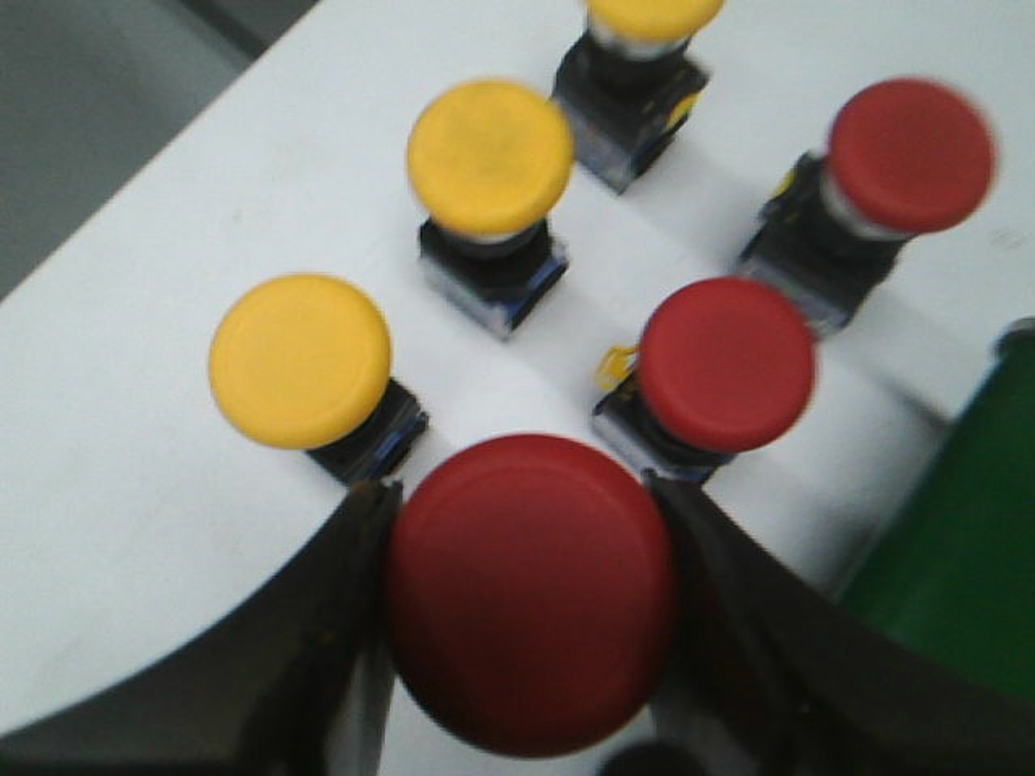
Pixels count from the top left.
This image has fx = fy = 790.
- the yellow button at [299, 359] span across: 1.5 inches
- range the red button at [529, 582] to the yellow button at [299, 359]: 3.6 inches
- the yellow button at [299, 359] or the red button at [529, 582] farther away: the yellow button
